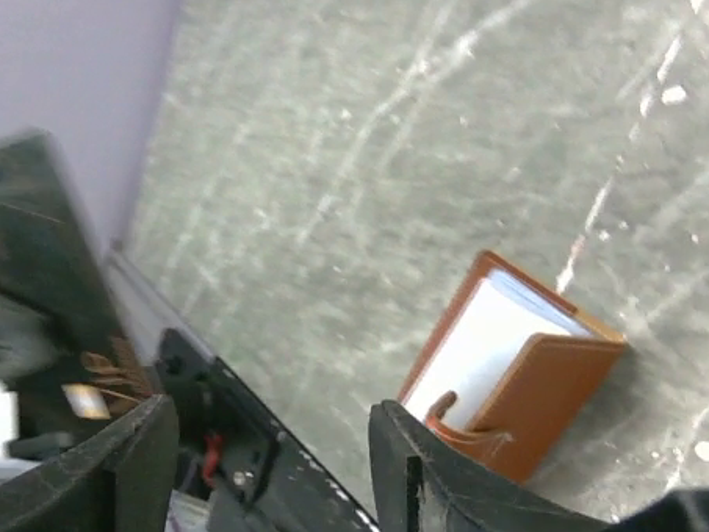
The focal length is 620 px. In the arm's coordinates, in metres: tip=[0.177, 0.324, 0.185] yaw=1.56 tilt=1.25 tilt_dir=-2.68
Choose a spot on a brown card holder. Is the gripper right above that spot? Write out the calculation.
Brown card holder: pixel (512, 366)
Going straight down, the gripper lands at: (630, 410)
Error right in the image ≈ -0.016 m
Error up in the image ≈ 0.016 m
Image right, in the arm's axes = (cos(yaw), sin(yaw)) = (cos(1.56), sin(1.56)) = (0.011, 1.000)
Image up, in the arm's axes = (-sin(yaw), cos(yaw)) = (-1.000, 0.011)
Move = error right × image right + error up × image up = -0.016 × (0.011, 1.000) + 0.016 × (-1.000, 0.011) = (-0.016, -0.016) m
Goal = tip + move = (0.177, 0.324) + (-0.016, -0.016) = (0.161, 0.308) m
Distance to move = √((-0.016)² + (-0.016)²) = 0.023 m
Lined up (within 0.02 m)? 0.023 ≥ 0.02, so no
